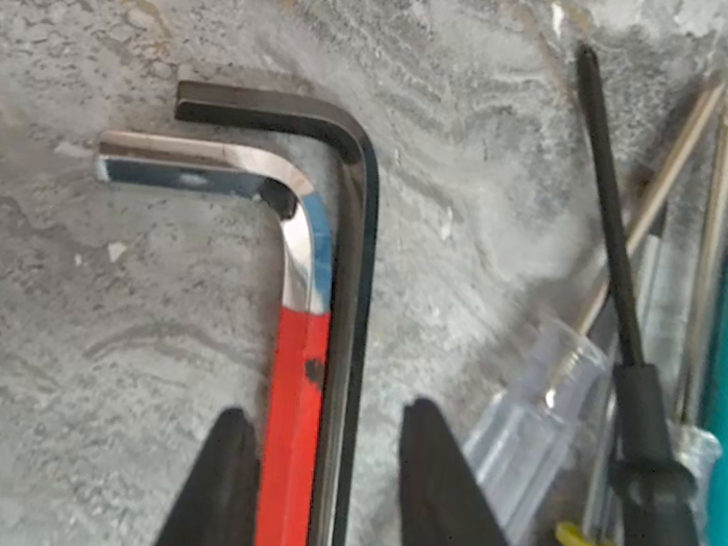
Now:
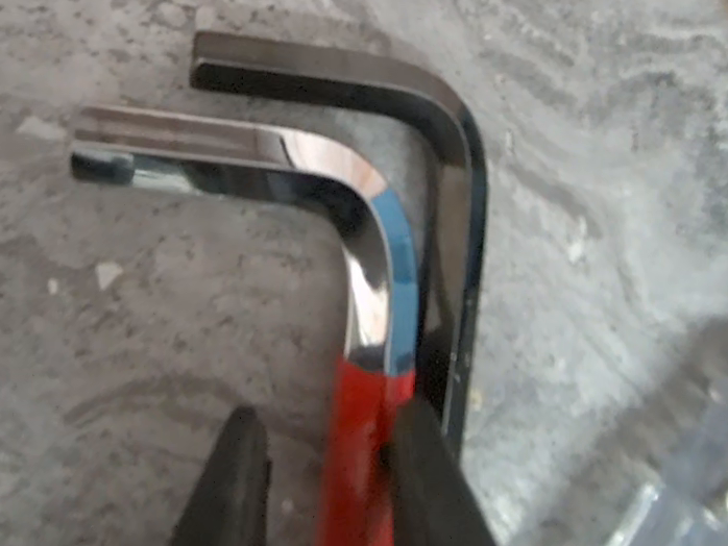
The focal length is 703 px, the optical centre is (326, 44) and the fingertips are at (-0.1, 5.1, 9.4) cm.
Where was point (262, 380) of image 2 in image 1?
[225, 325]
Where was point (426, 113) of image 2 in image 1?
[338, 136]
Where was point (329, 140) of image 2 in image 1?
[272, 154]
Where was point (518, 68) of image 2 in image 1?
[402, 104]
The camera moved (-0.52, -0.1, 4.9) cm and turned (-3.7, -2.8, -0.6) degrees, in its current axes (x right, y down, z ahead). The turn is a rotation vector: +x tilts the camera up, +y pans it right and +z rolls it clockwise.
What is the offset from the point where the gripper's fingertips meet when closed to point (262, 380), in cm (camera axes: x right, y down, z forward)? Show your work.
Same point in image 1: (225, 325)
Lens distortion: small
Without the rotation = (225, 325) rotated by (3.7, 2.8, 0.6) degrees = (259, 271)
Parallax in y = 271 - 380 = -109 px
Pixels from centre = 271 - 44 = 227 px
Depth = (focal length * move down - pixels from centre * move ahead) / parallax = (703 * (-0.1) - 227 * 4.9) / (-109) = (-70.3 - 1112.3) / (-109) = -1182.6 / (-109) = 10.8 cm
Right of the camera: about -1.0 cm
Down from the camera: about 4.8 cm
Offset = (right, down, depth) - fingertips = (-1.0, 4.8, 10.8) - (-0.1, 5.1, 9.4) = (-0.9, -0.3, 1.4) cm
Between the fingers? maybe
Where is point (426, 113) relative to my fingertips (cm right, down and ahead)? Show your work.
Same point in image 1: (338, 136)
Lens distortion: small
Without the rotation = (338, 136) rotated by (3.7, 2.8, 0.6) degrees = (372, 91)
Parallax in x = 372 - 426 = -54 px
Pixels from centre = 372 - 326 = 46 px
Depth = (focal length * move right - pixels from centre * move ahead) / parallax = (703 * (-0.52) - 46 * 4.9) / (-54) = (-365.56 - 225.4) / (-54) = -590.96 / (-54) = 10.9 cm
Right of the camera = (x - centre x) * depth / focal length = (426 - 326) * 10.9 / 703 = 1.6 cm
Down from the camera = (y - centre y) * depth / focal length = (113 - 44) * 10.9 / 703 = 1.1 cm
Offset = (right, down, depth) - fingertips = (1.6, 1.1, 10.9) - (-0.1, 5.1, 9.4) = (1.7, -4.0, 1.5) cm
Between the fingers? no
